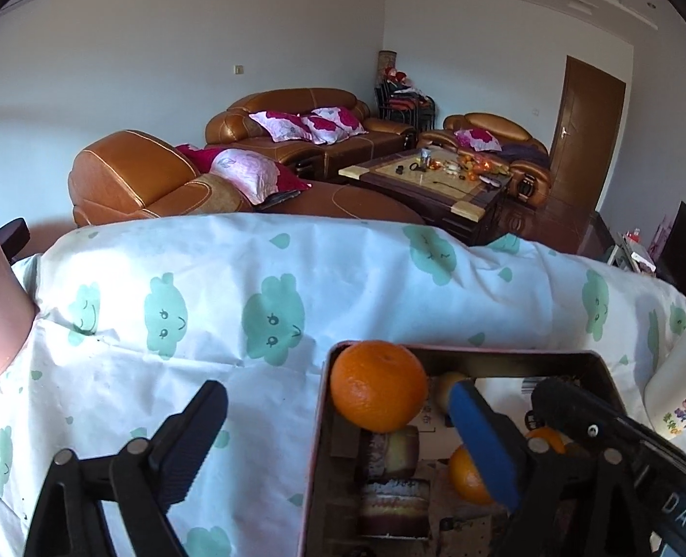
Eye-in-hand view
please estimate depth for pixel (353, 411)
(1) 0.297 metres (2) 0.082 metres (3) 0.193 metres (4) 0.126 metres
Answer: 4
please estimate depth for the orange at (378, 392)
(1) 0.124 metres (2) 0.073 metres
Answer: 1
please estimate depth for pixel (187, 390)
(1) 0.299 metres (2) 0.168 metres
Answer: 2
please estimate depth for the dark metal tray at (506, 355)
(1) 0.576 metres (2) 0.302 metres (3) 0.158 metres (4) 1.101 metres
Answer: 3
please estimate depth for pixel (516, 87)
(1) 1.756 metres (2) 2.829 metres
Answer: 2
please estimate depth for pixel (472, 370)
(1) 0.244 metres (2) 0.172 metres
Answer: 2
